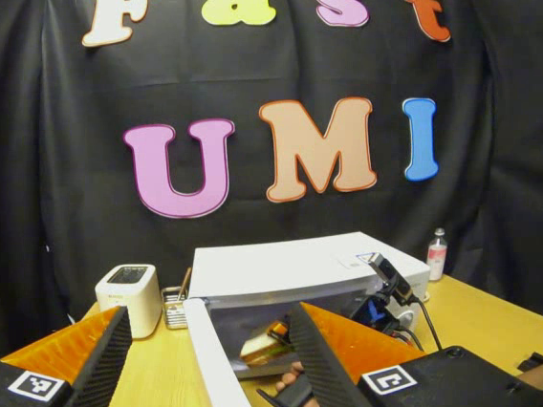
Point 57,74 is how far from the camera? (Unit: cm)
66.8 centimetres
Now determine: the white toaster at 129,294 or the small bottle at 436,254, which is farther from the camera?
The small bottle
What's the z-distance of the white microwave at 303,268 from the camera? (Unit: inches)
19.7 inches
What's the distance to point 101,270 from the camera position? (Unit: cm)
79.1 centimetres
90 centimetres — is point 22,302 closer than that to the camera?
Yes
